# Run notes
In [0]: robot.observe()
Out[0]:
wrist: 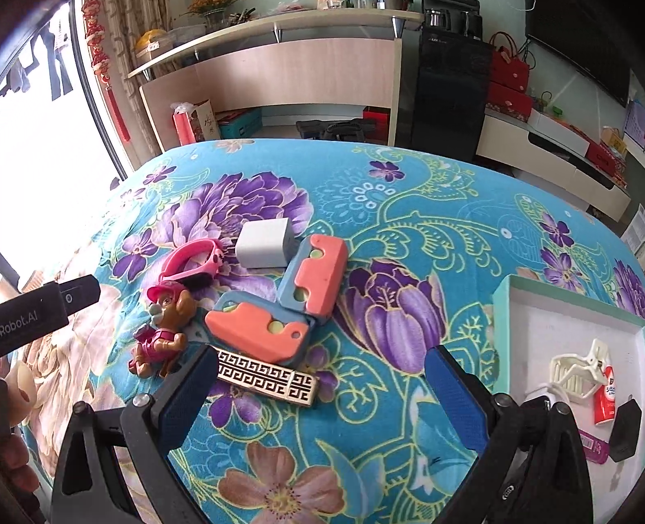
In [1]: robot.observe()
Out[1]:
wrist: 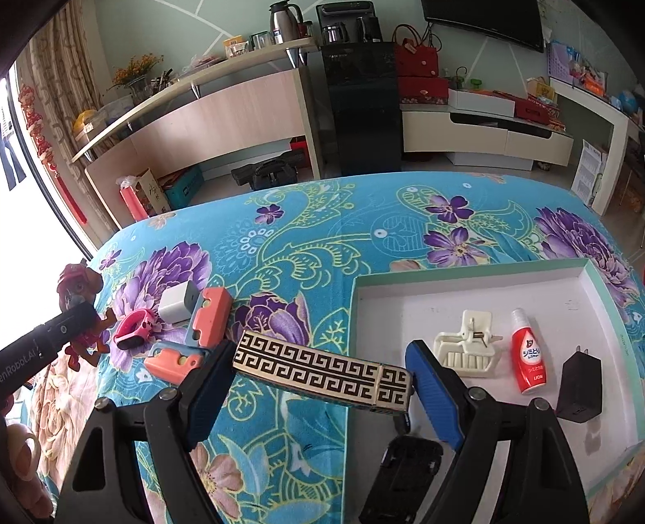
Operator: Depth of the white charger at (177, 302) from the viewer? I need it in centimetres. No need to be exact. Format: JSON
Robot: {"value_cm": 24}
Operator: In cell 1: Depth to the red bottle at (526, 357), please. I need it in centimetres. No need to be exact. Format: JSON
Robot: {"value_cm": 14}
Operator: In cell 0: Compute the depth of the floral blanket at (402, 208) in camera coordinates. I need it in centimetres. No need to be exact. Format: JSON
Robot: {"value_cm": 24}
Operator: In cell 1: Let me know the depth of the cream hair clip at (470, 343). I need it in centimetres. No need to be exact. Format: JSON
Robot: {"value_cm": 14}
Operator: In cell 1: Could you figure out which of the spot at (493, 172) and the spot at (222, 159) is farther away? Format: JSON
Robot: {"value": "spot at (222, 159)"}
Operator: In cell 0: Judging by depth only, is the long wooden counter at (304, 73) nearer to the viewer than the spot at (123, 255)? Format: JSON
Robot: {"value": false}
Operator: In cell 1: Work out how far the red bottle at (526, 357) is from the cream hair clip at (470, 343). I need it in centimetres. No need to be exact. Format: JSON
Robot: {"value_cm": 7}
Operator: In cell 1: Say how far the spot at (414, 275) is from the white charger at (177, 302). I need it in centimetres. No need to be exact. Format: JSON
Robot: {"value_cm": 24}
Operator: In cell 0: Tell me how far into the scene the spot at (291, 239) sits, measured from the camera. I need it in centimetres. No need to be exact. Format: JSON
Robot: {"value_cm": 22}
